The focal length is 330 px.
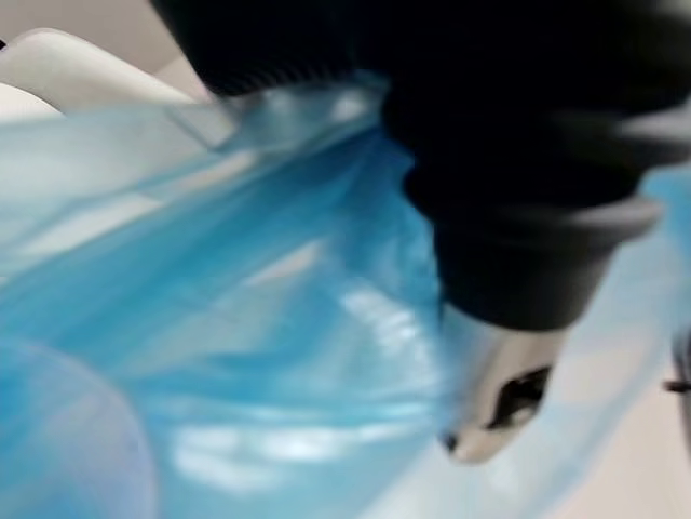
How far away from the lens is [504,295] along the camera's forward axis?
0.221 ft

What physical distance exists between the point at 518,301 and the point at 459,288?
0.47 inches

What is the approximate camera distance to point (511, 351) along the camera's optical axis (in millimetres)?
79

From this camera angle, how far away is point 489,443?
117 millimetres

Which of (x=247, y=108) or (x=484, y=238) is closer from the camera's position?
(x=484, y=238)

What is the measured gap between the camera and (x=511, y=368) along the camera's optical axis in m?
0.086

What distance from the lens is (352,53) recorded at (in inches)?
2.82

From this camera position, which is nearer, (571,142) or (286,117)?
(571,142)

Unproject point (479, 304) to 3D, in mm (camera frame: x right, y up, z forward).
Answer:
(27, -7, 71)

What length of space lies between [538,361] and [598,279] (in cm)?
2.9

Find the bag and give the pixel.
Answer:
[216, 324]

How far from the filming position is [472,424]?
10.7 centimetres

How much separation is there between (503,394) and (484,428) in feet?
0.071

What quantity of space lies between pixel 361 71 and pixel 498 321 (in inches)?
2.52

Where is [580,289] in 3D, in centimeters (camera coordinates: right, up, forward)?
(4.4, -0.4, 6.5)

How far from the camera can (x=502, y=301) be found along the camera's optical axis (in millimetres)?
68

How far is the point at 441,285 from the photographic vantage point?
0.244ft

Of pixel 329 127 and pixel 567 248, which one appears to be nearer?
pixel 567 248
